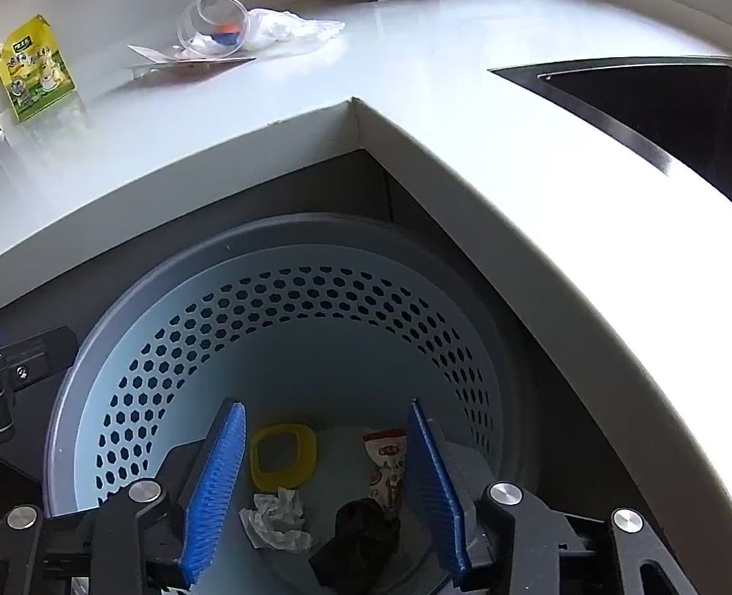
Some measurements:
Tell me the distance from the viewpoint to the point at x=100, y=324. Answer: 9.2 inches
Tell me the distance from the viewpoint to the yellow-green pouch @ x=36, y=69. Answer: 19.4 inches
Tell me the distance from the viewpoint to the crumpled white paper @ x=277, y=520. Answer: 14.0 inches
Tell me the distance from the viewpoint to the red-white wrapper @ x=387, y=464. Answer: 14.5 inches
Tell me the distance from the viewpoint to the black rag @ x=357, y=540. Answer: 13.2 inches
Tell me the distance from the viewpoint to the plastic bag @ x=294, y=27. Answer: 13.3 inches
